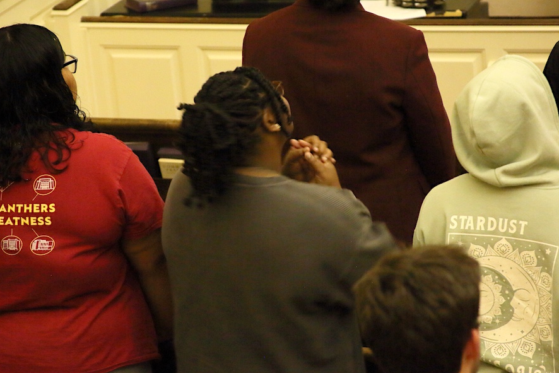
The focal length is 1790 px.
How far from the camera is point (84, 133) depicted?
3.44 metres

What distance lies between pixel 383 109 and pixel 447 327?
185 cm

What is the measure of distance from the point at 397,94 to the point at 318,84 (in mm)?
181

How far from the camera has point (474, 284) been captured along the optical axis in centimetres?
231

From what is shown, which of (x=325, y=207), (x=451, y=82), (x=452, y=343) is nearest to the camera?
(x=452, y=343)

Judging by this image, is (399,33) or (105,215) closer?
(105,215)

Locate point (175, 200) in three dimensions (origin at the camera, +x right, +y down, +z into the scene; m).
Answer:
(-0.18, 0.02, 3.06)

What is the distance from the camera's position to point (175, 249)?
3.07 metres

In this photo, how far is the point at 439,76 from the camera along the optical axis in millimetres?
8205

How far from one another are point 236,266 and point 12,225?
623 mm

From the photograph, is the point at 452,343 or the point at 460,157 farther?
the point at 460,157

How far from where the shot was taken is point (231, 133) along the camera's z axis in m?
2.89

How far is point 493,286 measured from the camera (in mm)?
3278

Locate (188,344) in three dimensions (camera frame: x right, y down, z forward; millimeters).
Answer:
(-157, 271, 3088)

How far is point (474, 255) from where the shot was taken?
3285 mm

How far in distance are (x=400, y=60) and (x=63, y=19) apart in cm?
523

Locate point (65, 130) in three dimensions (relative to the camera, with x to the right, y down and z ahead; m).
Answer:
(-0.41, -0.11, 3.44)

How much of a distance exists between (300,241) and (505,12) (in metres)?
10.7

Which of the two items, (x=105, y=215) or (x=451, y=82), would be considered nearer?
(x=105, y=215)

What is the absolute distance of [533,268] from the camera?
126 inches

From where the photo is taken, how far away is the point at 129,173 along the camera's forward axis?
11.2 feet

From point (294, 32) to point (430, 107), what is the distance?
0.36 metres

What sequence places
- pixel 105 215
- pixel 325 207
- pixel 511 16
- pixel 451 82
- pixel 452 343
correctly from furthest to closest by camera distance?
pixel 511 16
pixel 451 82
pixel 105 215
pixel 325 207
pixel 452 343
